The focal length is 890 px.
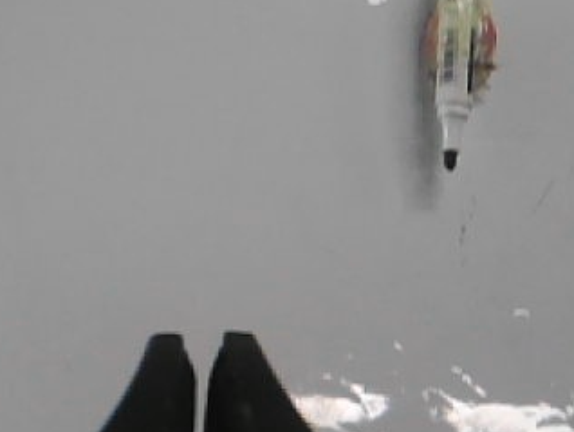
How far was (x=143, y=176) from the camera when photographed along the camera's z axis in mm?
370

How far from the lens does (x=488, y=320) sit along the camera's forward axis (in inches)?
14.33

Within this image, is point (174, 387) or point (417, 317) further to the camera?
point (417, 317)

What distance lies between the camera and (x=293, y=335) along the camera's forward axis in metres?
0.357

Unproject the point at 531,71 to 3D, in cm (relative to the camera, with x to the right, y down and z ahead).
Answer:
(10.5, -6.3, 39.4)

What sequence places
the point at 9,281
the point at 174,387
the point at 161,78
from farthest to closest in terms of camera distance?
the point at 161,78 → the point at 9,281 → the point at 174,387

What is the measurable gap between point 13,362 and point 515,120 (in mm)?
229

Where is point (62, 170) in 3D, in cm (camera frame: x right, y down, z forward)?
(-9.5, -1.9, 36.8)

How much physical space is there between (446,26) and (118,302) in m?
0.175

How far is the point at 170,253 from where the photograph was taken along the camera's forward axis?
36.2cm

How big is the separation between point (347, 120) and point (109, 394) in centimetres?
14.9

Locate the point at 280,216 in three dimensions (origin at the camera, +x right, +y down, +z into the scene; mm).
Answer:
(-3, 0, 369)

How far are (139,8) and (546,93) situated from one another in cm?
18.1

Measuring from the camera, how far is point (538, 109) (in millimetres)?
390

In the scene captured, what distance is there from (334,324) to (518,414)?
75 millimetres

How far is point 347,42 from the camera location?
1.285 ft

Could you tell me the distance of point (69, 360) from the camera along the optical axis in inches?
13.72

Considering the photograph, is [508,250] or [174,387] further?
[508,250]

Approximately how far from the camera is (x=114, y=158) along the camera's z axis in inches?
14.60

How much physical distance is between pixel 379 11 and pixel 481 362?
0.508 ft

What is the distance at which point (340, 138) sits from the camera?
0.380 m

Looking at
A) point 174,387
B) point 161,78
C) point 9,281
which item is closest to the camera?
point 174,387
